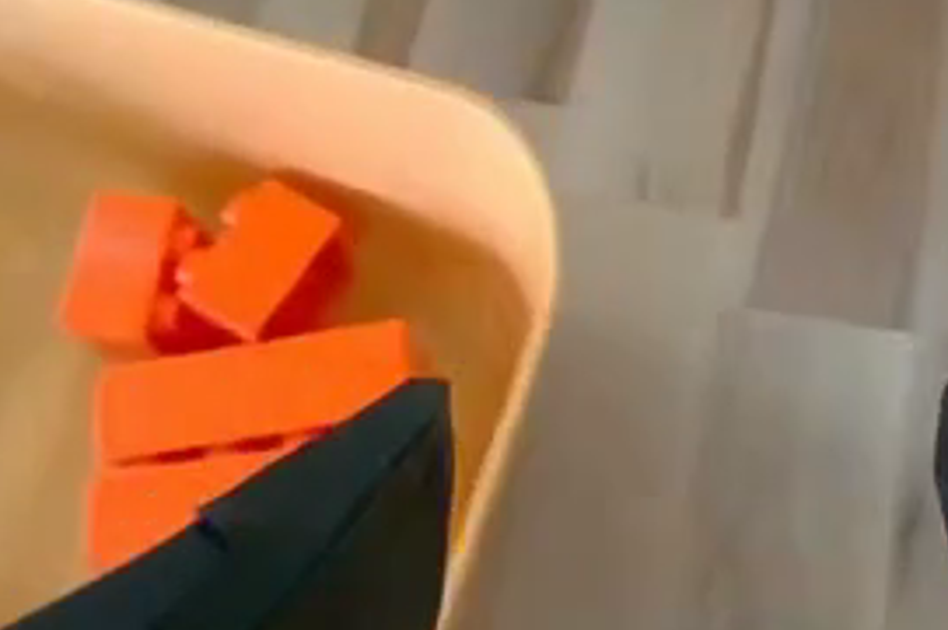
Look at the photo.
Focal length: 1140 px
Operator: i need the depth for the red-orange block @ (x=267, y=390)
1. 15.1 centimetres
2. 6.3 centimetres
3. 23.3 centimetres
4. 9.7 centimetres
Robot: 3. 23.3 centimetres
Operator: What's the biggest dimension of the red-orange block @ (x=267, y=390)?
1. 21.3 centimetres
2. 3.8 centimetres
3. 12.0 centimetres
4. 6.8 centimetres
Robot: 4. 6.8 centimetres
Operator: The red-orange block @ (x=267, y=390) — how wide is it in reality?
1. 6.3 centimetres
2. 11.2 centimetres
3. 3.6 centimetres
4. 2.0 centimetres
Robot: 4. 2.0 centimetres
